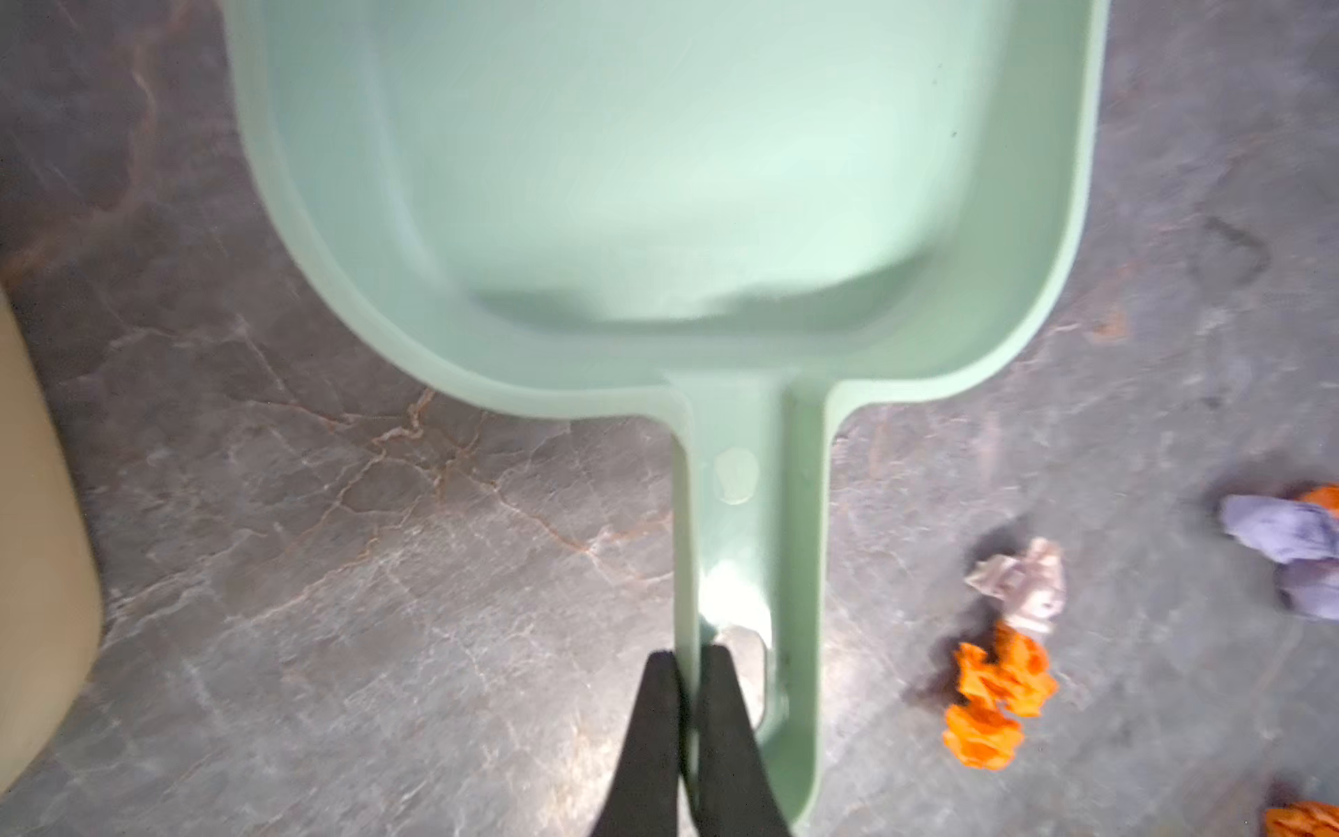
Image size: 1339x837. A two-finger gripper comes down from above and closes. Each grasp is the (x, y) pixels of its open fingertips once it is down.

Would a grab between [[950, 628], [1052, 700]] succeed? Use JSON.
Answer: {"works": true}

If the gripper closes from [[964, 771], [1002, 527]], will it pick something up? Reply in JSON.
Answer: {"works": true}

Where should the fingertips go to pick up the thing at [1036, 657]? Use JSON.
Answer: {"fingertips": [[925, 610], [1079, 697]]}

